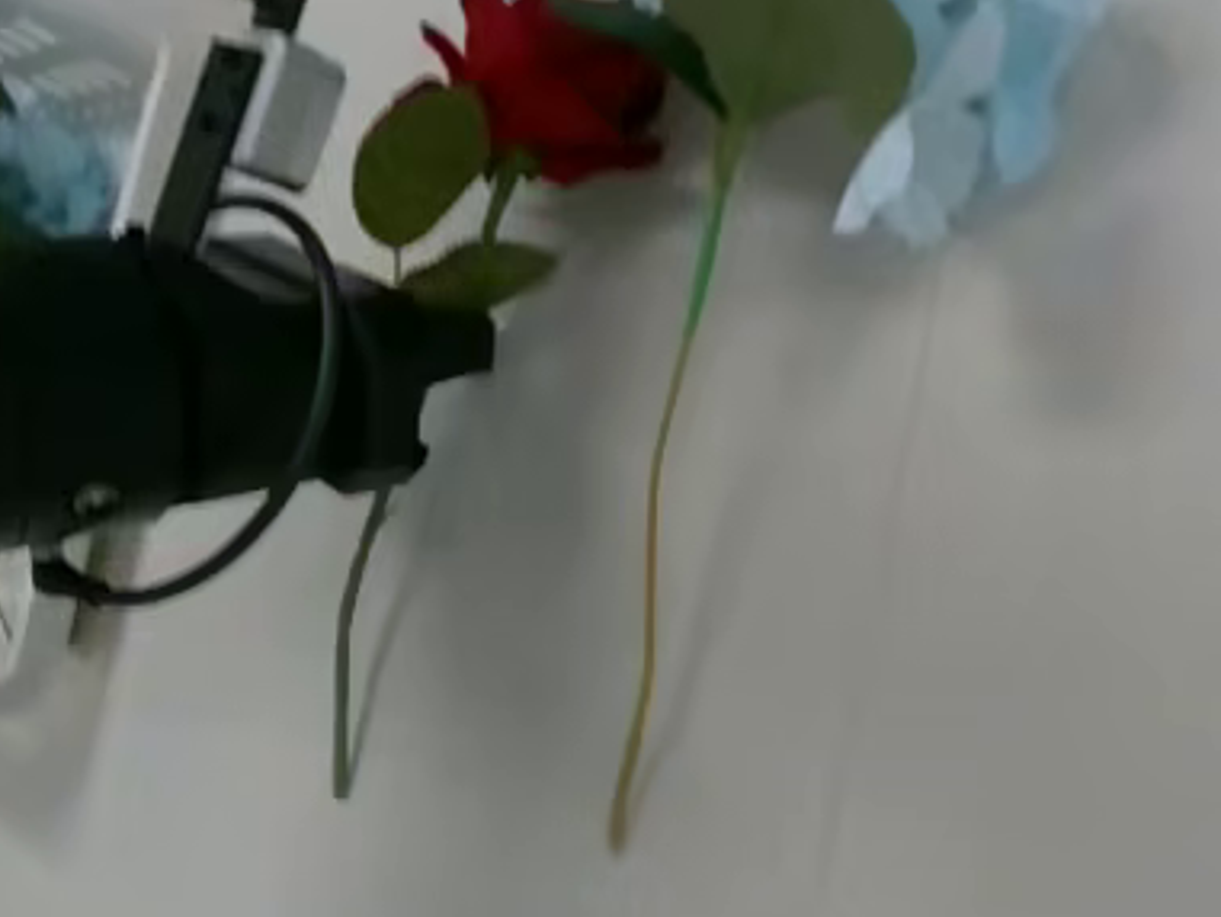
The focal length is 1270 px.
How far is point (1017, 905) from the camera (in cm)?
29.8
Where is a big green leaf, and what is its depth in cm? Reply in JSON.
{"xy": [431, 152], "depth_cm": 40.0}
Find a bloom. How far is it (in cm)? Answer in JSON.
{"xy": [568, 100], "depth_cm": 38.7}
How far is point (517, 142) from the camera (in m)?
0.405
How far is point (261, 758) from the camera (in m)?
0.511
